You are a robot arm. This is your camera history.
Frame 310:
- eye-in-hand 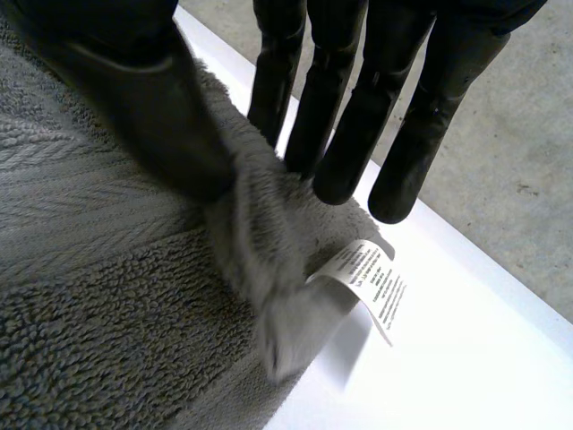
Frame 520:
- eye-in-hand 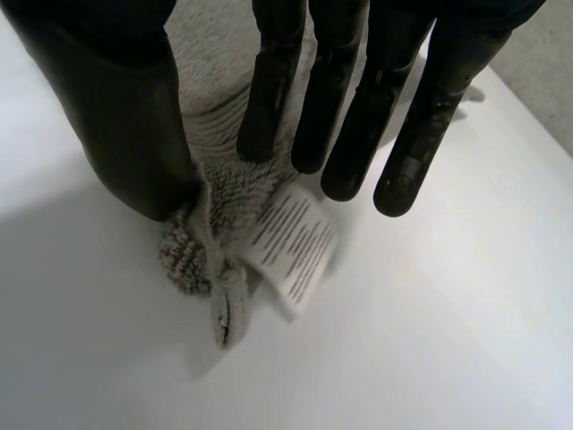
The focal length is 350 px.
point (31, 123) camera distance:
129 mm
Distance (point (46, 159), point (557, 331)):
323 mm
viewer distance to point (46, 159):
126 mm
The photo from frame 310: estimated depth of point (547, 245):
508 mm
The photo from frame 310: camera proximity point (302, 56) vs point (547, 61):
Point (547, 61)
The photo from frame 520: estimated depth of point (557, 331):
249 mm
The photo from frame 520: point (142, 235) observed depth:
129 mm
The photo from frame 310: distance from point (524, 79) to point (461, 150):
118 mm
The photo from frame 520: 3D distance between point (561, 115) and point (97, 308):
699 mm
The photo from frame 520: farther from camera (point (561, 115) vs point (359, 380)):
Point (561, 115)
